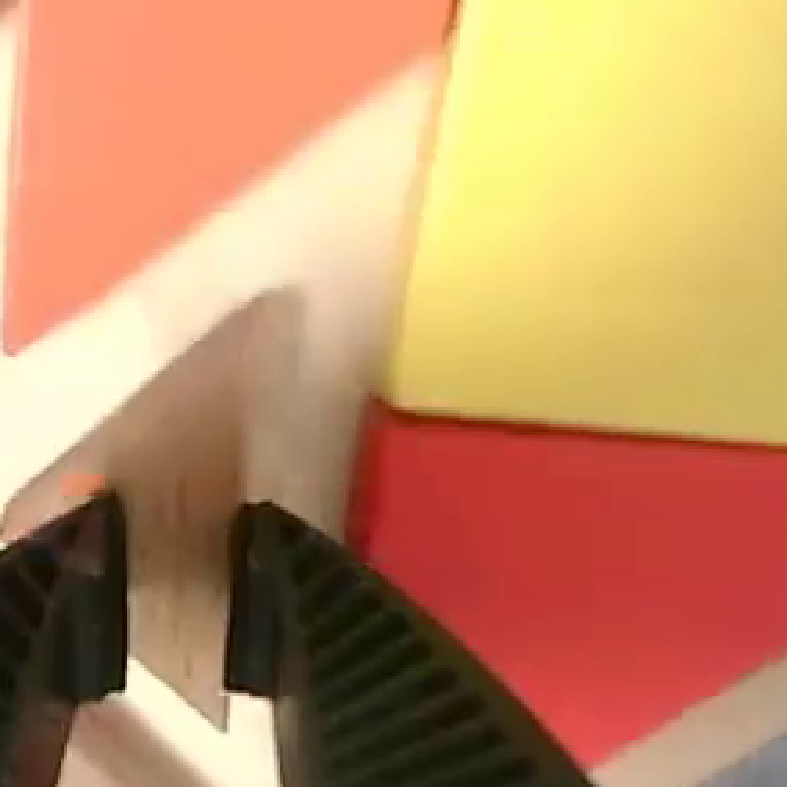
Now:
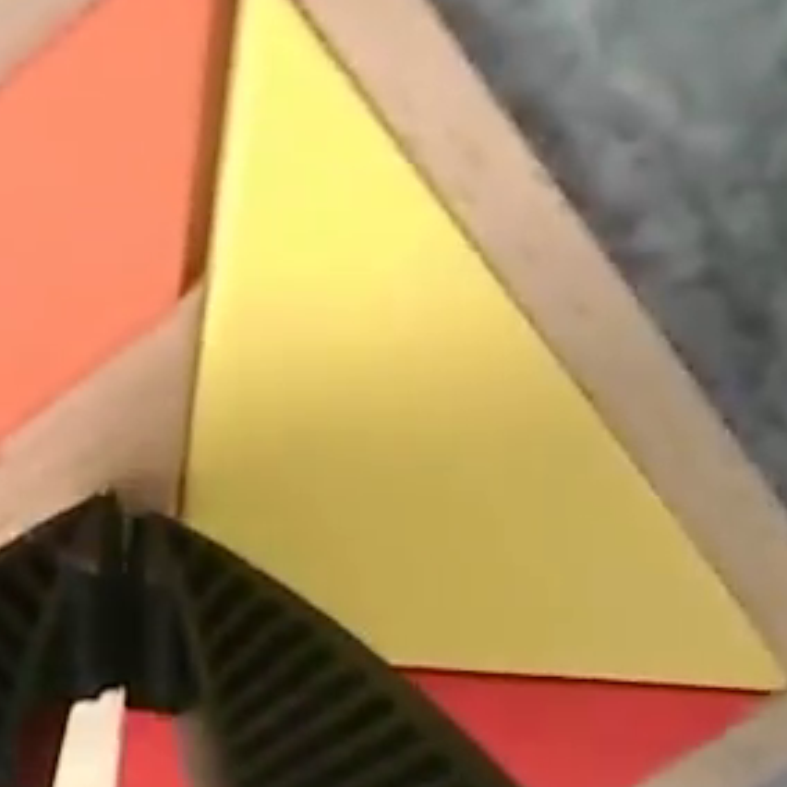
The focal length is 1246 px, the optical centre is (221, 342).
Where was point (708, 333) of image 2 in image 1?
out of view
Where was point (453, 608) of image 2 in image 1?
[739, 374]
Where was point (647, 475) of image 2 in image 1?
out of view
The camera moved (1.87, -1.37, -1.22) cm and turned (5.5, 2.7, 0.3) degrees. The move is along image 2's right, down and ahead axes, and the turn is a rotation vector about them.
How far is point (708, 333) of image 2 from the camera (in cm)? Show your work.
In image 1: out of view, so can't triangulate
Depth ≈ 13.1 cm
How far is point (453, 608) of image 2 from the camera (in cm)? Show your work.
In image 1: (739, 374)
Lens distortion: small
With the camera's turn undone = (739, 374) rotated by (-5.5, -2.7, -0.3) degrees = (675, 490)
Parallax in x = 675 − 453 = 222 px
Pixels from centre = 675 − 221 = 454 px
Depth = (focal length × move right − pixels from centre × move ahead) ÷ parallax = (1246 × 1.87 − 454 × (-1.22)) ÷ 222 = (2330.02 − (-553.88)) ÷ 222 = 2883.9 ÷ 222 = 13.0 cm
